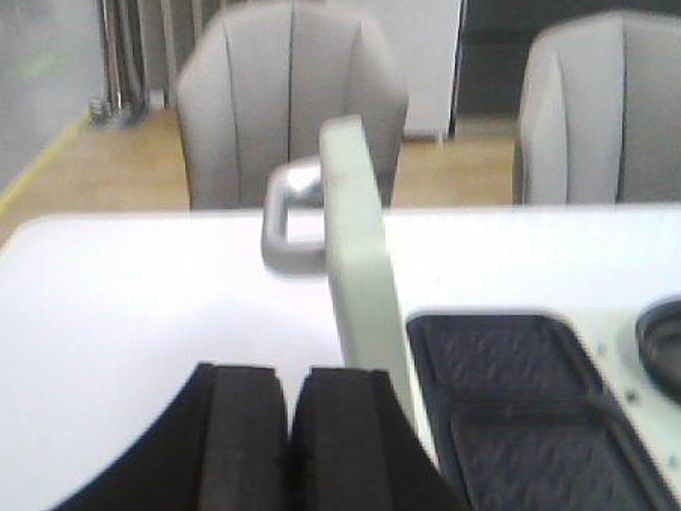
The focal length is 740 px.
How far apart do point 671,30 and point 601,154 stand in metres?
0.242

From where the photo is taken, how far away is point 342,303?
35.8 centimetres

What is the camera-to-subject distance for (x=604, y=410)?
1.779 ft

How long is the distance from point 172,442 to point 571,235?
0.883 m

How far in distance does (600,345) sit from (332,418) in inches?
22.00

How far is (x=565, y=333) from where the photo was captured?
2.060ft

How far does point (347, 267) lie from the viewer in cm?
35.8

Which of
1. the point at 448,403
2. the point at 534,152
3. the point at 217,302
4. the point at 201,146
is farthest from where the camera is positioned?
the point at 201,146

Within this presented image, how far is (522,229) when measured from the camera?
36.80 inches

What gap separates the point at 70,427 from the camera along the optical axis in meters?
0.601

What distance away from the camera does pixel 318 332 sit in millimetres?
729

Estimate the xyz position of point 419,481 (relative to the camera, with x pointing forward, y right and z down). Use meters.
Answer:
(0.086, 0.009, 0.026)

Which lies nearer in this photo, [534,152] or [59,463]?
[59,463]

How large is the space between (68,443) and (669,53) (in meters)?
1.243

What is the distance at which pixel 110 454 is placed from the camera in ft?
1.893

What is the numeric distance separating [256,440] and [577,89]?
4.559ft

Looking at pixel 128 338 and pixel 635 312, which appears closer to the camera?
pixel 635 312

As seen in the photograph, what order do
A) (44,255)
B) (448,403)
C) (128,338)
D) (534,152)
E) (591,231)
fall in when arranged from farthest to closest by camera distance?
(534,152), (591,231), (44,255), (128,338), (448,403)

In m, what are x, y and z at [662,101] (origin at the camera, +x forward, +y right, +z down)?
(1.397, 0.580, -0.278)

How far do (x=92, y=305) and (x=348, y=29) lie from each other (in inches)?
37.62

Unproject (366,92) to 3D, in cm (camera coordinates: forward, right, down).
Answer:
(150.5, 5.3, -32.8)

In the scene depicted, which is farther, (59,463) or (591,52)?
(591,52)

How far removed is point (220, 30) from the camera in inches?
59.85
